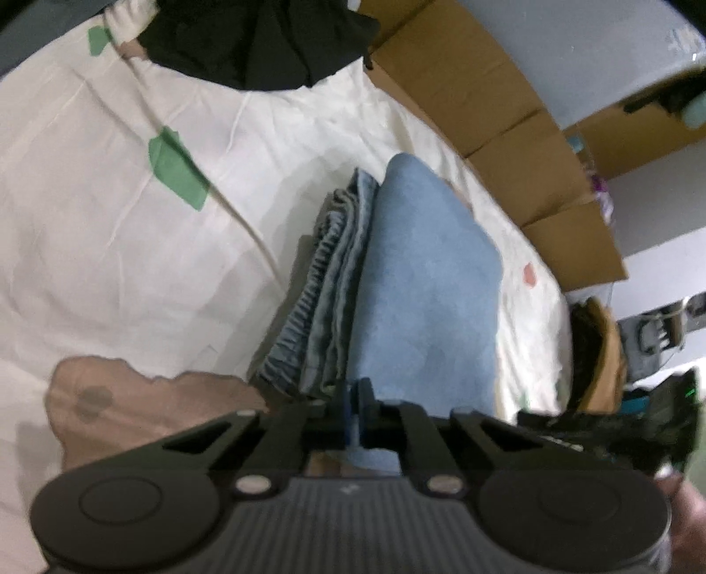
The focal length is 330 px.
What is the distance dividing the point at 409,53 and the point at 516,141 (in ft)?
0.950

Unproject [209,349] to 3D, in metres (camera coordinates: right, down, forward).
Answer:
(-0.103, 0.029, 0.214)

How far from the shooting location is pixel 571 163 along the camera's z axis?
537 millimetres

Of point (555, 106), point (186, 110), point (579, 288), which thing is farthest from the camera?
point (579, 288)

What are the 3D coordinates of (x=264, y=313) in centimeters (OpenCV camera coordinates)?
(-7.1, 0.4, 24.9)

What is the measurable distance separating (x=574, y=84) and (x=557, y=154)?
181 mm

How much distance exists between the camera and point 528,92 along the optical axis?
47.8 centimetres

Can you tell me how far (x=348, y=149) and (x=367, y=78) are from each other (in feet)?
0.717

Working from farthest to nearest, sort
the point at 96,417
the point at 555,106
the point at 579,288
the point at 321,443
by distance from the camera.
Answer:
the point at 579,288 > the point at 555,106 > the point at 96,417 > the point at 321,443

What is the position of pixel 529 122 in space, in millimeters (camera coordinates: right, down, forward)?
(356, -382, 520)

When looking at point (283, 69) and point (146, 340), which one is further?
point (283, 69)

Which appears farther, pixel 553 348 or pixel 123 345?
pixel 553 348

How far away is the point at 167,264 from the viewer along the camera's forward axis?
20.7 cm

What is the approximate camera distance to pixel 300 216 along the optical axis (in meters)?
0.295

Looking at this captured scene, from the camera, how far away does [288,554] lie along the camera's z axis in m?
0.044

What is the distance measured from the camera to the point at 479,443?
0.257ft

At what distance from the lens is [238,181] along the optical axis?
0.259m

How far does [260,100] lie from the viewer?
299mm

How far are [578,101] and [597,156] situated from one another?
1.049 feet

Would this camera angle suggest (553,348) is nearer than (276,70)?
No

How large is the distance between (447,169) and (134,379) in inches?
21.84

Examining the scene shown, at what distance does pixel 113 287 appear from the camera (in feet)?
0.587

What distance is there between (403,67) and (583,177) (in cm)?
45.4
